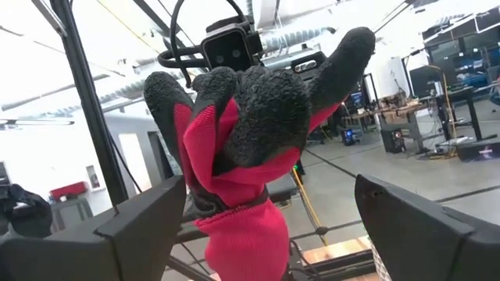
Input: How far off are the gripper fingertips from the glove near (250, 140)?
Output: 2.2 centimetres.
